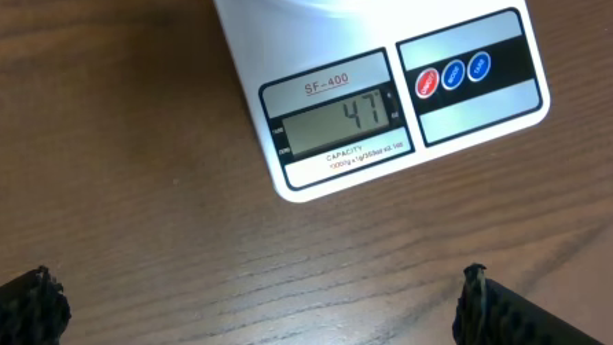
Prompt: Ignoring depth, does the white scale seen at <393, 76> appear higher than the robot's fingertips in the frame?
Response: Yes

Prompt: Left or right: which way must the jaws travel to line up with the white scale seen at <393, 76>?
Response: Right

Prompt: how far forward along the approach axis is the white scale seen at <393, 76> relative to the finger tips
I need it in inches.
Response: About 5.7 in

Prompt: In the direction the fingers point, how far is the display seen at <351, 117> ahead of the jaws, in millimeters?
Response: About 136 mm

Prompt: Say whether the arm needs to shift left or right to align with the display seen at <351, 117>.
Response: Right

